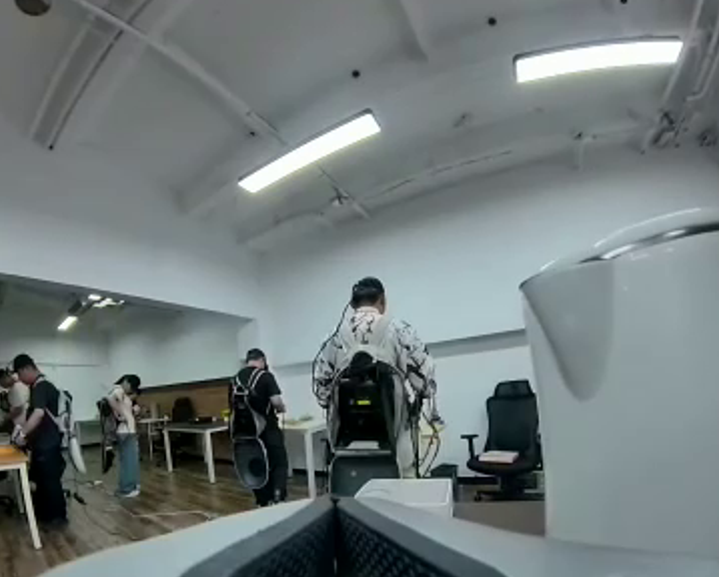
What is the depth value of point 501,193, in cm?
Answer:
It's 300.0 cm away.
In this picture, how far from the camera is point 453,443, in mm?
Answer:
The depth is 2714 mm.
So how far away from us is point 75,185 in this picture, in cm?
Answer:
About 210.3 cm from the camera.
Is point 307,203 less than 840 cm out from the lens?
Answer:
yes
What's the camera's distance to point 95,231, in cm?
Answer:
That's 222.9 cm.
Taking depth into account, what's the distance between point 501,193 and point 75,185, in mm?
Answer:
4053 mm or so.
